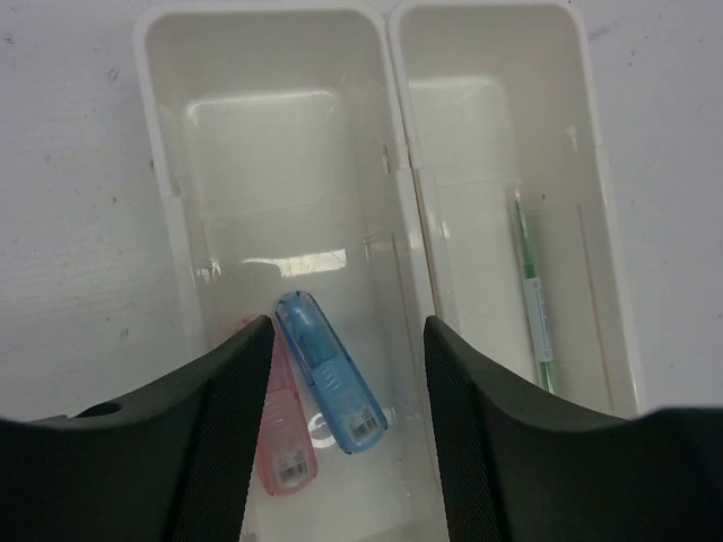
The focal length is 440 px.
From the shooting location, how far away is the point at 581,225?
21.5 centimetres

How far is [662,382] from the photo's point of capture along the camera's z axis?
0.932 ft

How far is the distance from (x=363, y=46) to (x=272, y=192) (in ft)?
0.259

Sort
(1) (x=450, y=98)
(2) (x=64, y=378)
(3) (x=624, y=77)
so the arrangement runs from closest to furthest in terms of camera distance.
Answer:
1. (2) (x=64, y=378)
2. (1) (x=450, y=98)
3. (3) (x=624, y=77)

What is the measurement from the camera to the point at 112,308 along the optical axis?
20.4cm

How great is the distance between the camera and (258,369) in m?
0.127

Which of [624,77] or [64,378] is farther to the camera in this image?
[624,77]

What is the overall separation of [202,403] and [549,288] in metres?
0.209

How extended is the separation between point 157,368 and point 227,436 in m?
0.130

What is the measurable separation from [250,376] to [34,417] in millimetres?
146

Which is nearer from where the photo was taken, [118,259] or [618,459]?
[618,459]

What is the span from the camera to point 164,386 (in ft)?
0.284

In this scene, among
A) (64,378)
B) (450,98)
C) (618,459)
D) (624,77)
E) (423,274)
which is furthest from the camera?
(624,77)

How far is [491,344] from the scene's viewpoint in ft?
0.809

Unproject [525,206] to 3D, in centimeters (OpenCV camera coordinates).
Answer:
(8.9, -3.9, 24.9)

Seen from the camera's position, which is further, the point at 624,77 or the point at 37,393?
the point at 624,77

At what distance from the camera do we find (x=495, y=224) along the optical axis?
24.9 cm

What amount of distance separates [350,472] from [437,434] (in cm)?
12.6

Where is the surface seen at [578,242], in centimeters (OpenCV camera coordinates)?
(10.5, -1.6, 21.9)

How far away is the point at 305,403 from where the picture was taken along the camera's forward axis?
21.9cm

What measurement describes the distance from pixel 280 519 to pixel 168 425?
0.574 feet

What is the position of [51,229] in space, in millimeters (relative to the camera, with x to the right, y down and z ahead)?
(-145, -20, 198)

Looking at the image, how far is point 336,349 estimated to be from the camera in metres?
0.215
